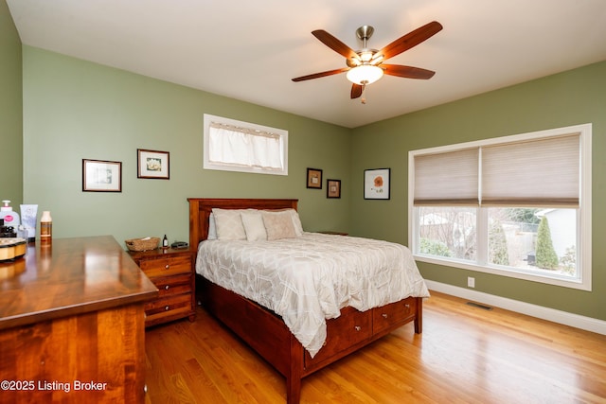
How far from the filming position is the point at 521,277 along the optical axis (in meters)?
3.19

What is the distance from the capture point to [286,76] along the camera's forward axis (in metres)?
3.04

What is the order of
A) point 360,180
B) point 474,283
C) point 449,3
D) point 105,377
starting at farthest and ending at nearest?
point 360,180, point 474,283, point 449,3, point 105,377

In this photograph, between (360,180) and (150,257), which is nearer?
(150,257)

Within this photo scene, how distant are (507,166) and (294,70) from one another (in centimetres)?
275

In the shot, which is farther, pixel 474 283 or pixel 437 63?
pixel 474 283

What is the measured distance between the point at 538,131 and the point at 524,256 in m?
1.44

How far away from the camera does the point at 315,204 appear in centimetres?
466

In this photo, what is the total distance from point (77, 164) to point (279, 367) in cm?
267

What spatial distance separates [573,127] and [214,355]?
163 inches

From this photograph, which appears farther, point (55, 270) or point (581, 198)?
point (581, 198)

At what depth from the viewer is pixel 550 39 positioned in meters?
2.32

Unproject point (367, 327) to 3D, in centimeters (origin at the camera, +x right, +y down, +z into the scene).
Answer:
(54, 104, 228)

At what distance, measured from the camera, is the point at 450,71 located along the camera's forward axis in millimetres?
2895

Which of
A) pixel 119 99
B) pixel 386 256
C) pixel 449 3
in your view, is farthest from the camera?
pixel 119 99

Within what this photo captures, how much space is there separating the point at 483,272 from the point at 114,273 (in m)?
3.94

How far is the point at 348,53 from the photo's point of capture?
6.54ft

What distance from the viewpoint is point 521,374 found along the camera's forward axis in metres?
2.07

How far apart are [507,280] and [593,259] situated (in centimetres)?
79

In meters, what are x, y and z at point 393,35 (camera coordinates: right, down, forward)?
(0.74, -1.37, 2.26)

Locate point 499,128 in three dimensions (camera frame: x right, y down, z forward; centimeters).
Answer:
(239, -90, 335)

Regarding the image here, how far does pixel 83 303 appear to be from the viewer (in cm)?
75

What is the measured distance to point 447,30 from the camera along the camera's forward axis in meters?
2.20
